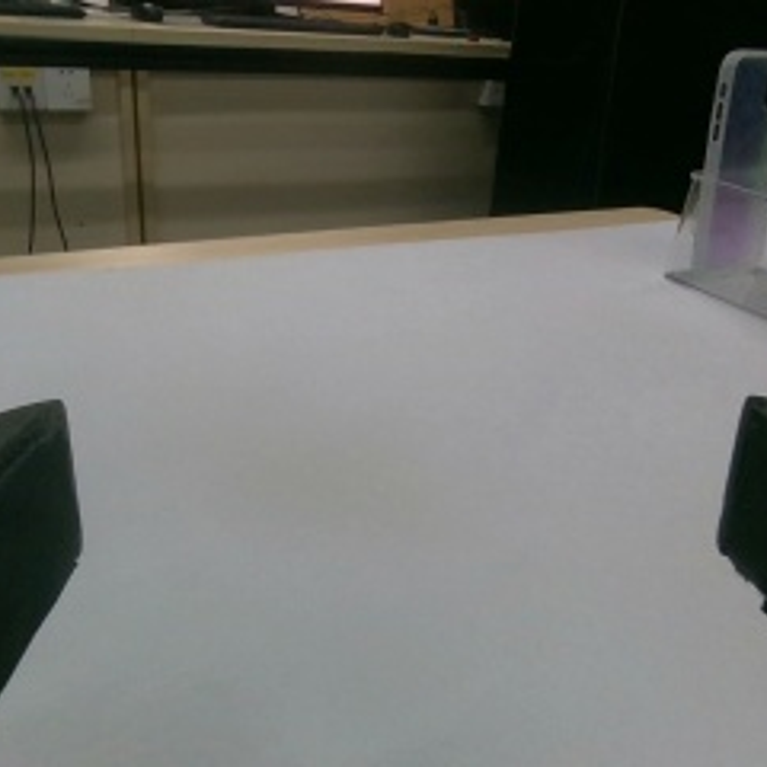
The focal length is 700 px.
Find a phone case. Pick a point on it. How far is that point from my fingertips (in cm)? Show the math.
Where the fingertips would meet: at (389, 429), depth ≈ 11.4 cm
Phone case: at (759, 71), depth ≈ 43.9 cm
Forward = object depth - fingertip depth = 43.9 - 11.4 = 32.5 cm
Right of the fingertips ≈ 26.4 cm
Down from the fingertips ≈ -20.7 cm
Straight-line distance = √(forward² + right² + down²) = √(32.5² + 26.4² + (-20.7)²) = 46.7 cm
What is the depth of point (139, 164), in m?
1.488
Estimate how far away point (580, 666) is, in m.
0.201
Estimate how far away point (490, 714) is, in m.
0.185
